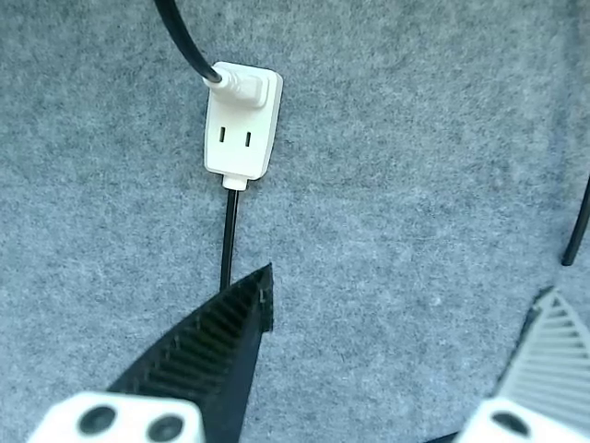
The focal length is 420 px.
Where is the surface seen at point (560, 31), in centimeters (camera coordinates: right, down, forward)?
(11.2, -8.0, 17.5)

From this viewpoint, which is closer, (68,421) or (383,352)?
(68,421)

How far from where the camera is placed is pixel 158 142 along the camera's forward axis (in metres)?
0.209

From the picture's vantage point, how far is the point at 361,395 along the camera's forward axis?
231 millimetres

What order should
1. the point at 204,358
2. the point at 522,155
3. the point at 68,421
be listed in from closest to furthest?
1. the point at 68,421
2. the point at 204,358
3. the point at 522,155

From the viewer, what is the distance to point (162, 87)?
201 mm

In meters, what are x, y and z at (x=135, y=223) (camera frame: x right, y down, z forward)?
(-0.085, 0.001, 0.222)

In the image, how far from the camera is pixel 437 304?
0.212 meters

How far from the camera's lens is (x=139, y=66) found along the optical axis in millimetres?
200

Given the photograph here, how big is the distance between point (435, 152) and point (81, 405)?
17.0cm

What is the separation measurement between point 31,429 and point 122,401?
251 millimetres

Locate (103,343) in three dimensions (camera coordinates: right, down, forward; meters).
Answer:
(-0.111, 0.070, 0.243)

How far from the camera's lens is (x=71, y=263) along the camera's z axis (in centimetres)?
23.3

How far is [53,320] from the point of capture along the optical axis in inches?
9.57

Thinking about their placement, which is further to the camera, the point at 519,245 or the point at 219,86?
the point at 519,245

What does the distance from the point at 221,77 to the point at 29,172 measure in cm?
14.0

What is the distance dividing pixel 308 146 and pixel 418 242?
0.071 metres

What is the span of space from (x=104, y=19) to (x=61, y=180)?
8.4 cm

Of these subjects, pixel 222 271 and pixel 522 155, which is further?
pixel 222 271

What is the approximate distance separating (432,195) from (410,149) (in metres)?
0.025

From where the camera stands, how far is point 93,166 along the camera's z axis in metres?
0.217

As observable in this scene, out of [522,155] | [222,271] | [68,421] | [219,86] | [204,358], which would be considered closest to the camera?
[68,421]

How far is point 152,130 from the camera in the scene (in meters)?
0.208
